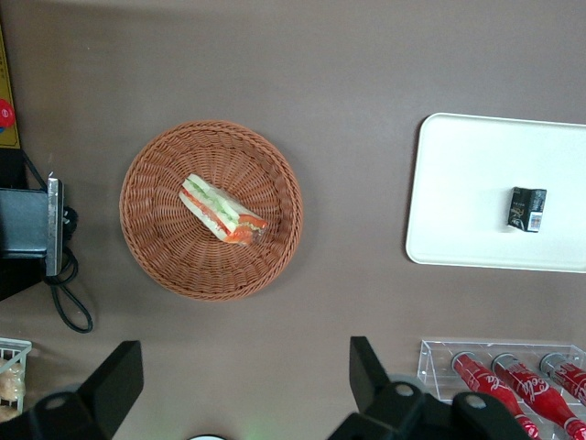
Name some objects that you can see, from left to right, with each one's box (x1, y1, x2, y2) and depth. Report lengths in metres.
round wicker basket: [120, 120, 303, 301]; 0.616 m
wrapped sandwich: [179, 174, 267, 245]; 0.540 m
white tray: [406, 114, 586, 273]; 0.623 m
clear plastic bin: [418, 340, 586, 440]; 0.681 m
red soda bottle: [451, 352, 539, 439]; 0.599 m
red soda bottle: [492, 354, 586, 440]; 0.555 m
small black box: [507, 187, 547, 233]; 0.597 m
red soda bottle: [540, 353, 586, 406]; 0.634 m

